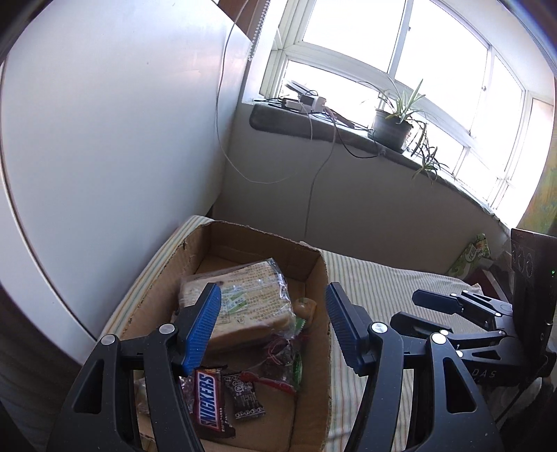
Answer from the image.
[request] Compare the depth of point [365, 304] and point [208, 201]; which is closer to the camera?
[reply] Point [365, 304] is the nearer one.
[request] Please report the distance between the lens and point [219, 138].
[reply] About 50.4 cm from the camera.
[request] Looking at this photo, what's the depth of point [327, 95]?
[reply] I'd estimate 114.4 cm.
[request] what is distance of point [319, 82] to the camera
[reply] 110.1 cm from the camera.
[request] Give me the range from the camera to point [428, 276].
[reply] That's 40.6 cm.
[request] Compute the depth of point [153, 99] in camera coordinates.
[reply] About 19.1 cm.
[request] Q: distance between point [365, 304] and point [428, 276]?
[reply] That's roughly 24.2 cm.
